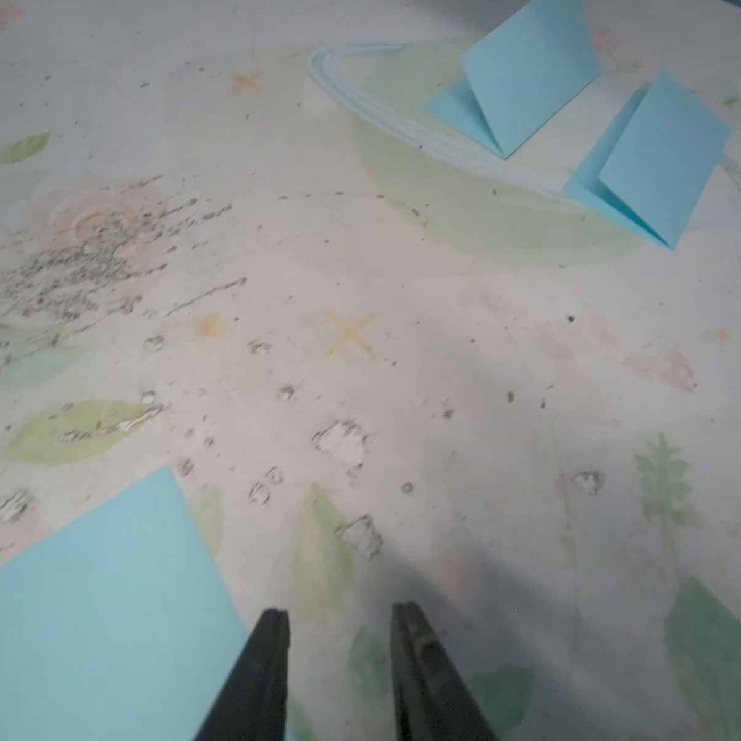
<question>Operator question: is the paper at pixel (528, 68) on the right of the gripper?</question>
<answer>yep</answer>
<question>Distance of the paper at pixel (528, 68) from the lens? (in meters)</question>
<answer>0.248 meters</answer>
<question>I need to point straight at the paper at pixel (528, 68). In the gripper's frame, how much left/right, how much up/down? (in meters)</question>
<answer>right by 0.116 meters and up by 0.134 meters</answer>
